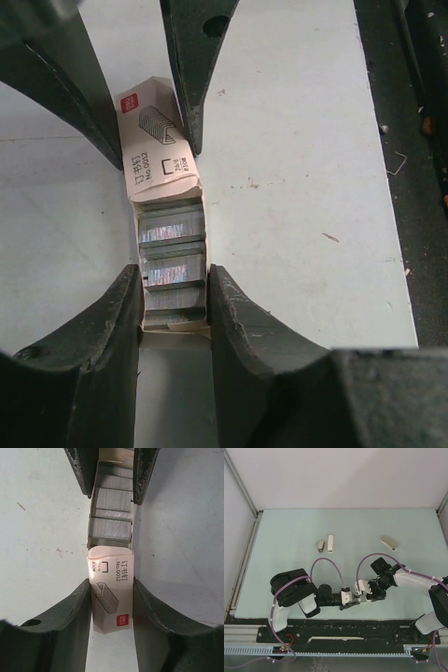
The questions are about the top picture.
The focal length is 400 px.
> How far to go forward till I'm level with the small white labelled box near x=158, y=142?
~4.8 centimetres
